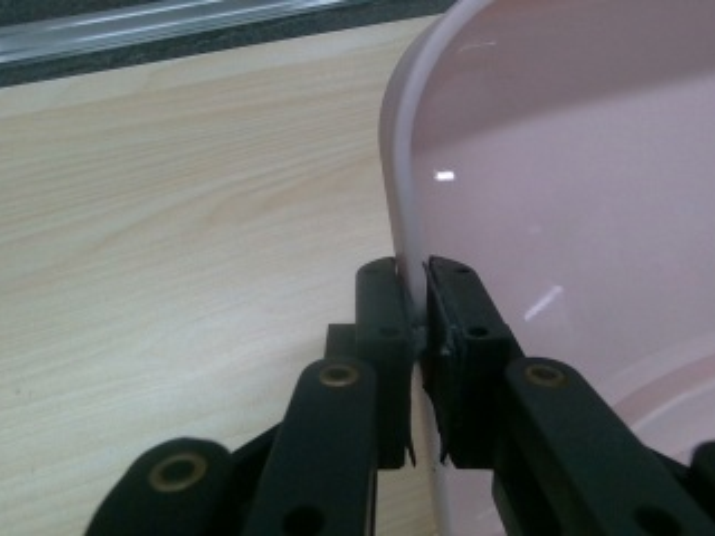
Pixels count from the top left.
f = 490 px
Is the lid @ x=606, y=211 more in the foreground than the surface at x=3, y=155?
yes

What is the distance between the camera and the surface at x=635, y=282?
7.6 inches

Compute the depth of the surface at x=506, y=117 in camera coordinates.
6.9 inches

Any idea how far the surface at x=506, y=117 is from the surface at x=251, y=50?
8.1 inches

